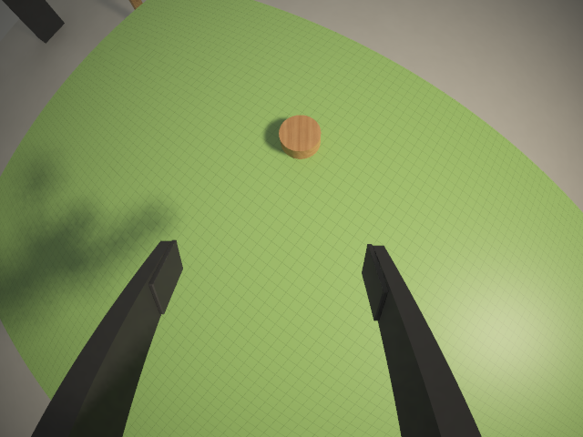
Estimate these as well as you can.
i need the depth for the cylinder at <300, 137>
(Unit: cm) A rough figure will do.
32
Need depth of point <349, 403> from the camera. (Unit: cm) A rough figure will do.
27
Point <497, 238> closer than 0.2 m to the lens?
No.
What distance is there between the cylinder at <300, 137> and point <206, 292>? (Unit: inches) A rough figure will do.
8
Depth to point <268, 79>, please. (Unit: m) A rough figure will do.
0.36
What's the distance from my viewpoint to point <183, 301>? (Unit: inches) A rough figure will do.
12
